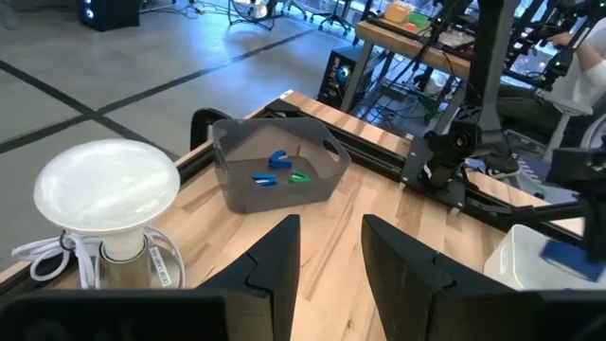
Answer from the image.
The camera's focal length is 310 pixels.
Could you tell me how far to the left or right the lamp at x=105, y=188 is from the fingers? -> Should be 15.4 cm to the left.
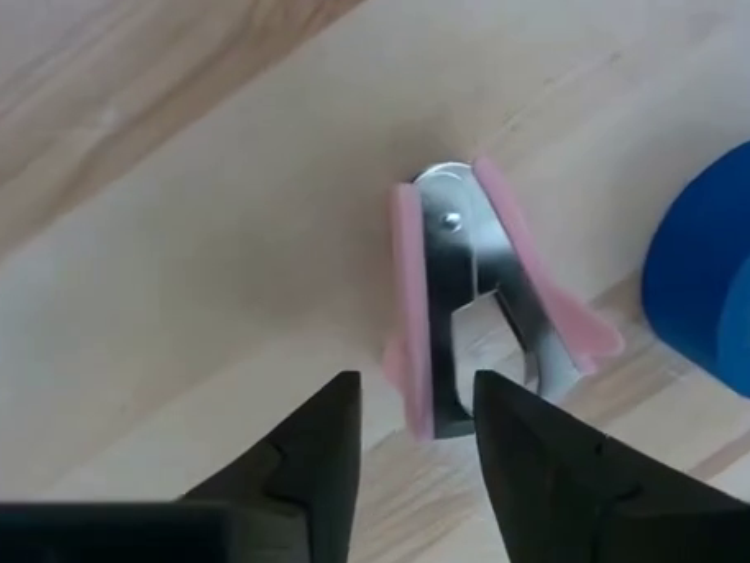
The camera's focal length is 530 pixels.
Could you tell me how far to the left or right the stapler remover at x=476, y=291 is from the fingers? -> Should be 1.0 cm to the right.
